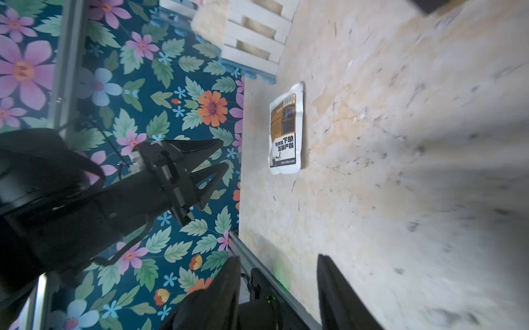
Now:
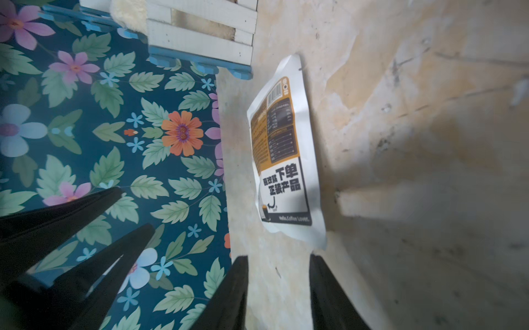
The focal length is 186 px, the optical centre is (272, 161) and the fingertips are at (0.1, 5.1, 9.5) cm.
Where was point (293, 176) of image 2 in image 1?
[291, 141]
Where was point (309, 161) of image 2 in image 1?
[299, 135]
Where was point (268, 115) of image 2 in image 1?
[283, 110]
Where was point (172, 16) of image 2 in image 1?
[236, 43]
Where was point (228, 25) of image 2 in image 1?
[266, 51]
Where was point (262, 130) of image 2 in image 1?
[278, 118]
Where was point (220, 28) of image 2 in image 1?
[262, 52]
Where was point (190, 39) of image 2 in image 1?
[244, 57]
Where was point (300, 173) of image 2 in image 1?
[294, 140]
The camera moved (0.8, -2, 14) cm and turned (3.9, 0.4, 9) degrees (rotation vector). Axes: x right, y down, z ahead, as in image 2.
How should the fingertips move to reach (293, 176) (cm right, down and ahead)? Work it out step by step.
In image 1: (291, 141)
Lens distortion: small, but non-square pixels can throw off triangulation
Depth by eye ≈ 12.4 cm
Right of the camera = (x - centre x) · depth / focal length = (293 - 272) · 12.4 / 186 = 1.4 cm
Down from the camera = (y - centre y) · depth / focal length = (176 - 161) · 12.4 / 186 = 1.0 cm
From the fingertips = (right, down, depth) - fingertips = (1.4, 1.0, 12.4) - (0.1, 5.1, 9.5) = (1.3, -4.1, 2.9) cm
Between the fingers? no
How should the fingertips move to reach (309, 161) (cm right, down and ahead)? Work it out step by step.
In image 1: (299, 135)
Lens distortion: small, but non-square pixels can throw off triangulation
Depth by eye ≈ 11.2 cm
Right of the camera = (x - centre x) · depth / focal length = (309 - 272) · 11.2 / 186 = 2.2 cm
Down from the camera = (y - centre y) · depth / focal length = (161 - 161) · 11.2 / 186 = 0.0 cm
From the fingertips = (right, down, depth) - fingertips = (2.2, 0.0, 11.2) - (0.1, 5.1, 9.5) = (2.1, -5.1, 1.7) cm
Between the fingers? no
